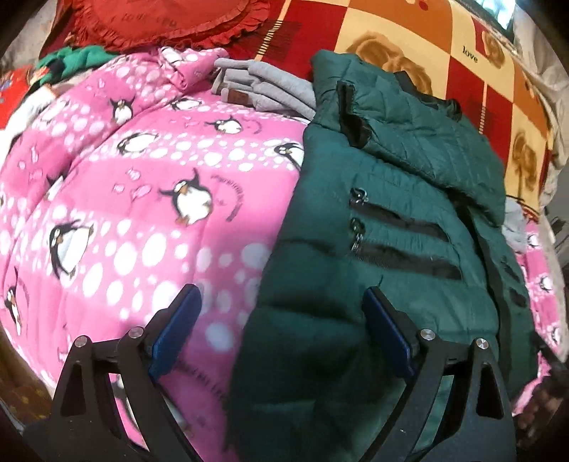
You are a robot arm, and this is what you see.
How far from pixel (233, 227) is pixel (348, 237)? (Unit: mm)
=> Looks like 74 mm.
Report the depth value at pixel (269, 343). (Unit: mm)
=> Roughly 89 mm from the viewpoint.
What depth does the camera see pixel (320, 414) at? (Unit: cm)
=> 7.3 cm, roughly.
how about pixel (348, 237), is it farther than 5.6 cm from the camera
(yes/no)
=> Yes
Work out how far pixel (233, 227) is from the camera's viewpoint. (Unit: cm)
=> About 13.9 cm from the camera.
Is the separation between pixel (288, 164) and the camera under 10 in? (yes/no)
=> Yes
